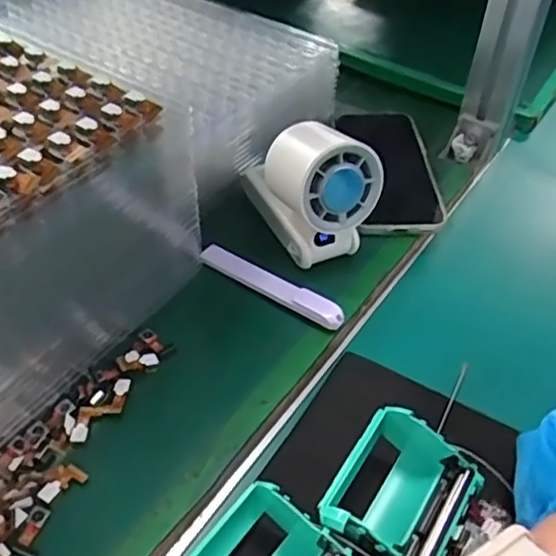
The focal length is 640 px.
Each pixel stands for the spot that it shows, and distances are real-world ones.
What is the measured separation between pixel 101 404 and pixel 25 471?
0.170 ft

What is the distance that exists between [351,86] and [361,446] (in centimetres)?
43.6

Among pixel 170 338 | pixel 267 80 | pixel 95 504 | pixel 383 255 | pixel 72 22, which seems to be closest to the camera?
pixel 95 504

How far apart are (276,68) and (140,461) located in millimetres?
332

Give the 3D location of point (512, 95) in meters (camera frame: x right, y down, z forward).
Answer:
(0.223, -0.174, 0.597)

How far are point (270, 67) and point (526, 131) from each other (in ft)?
0.88

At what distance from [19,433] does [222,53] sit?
36.1cm

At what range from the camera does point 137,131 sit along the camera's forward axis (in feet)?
1.12

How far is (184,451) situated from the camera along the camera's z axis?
0.35 m

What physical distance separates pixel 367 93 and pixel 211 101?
0.21 m

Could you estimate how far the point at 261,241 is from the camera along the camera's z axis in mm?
478

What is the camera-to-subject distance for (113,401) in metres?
0.36

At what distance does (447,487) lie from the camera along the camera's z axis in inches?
12.67

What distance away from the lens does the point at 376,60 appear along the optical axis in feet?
2.19

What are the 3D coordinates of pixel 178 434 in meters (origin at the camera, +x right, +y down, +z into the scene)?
(-0.056, 0.088, 0.359)

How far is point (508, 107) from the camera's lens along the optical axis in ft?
1.96

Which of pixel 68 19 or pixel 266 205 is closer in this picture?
pixel 266 205

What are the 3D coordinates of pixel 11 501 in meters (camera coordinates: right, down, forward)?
(-0.131, 0.110, 0.316)

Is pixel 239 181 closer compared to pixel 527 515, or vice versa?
pixel 527 515

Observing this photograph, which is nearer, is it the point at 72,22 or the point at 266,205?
the point at 266,205

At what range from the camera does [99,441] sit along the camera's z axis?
0.35m

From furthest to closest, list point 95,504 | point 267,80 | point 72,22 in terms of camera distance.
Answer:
point 72,22
point 267,80
point 95,504

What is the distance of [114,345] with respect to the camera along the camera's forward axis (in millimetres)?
392
